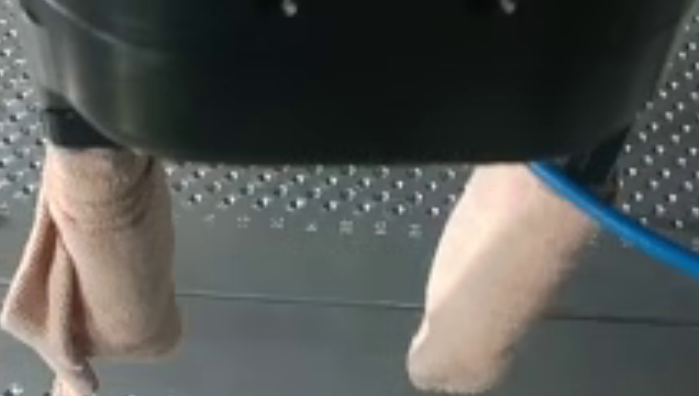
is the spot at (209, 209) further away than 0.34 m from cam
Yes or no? yes
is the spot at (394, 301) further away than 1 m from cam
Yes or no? no
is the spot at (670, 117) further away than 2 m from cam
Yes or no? no
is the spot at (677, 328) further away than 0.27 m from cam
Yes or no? yes
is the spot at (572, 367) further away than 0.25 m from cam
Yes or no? yes
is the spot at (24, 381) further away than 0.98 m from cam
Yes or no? no
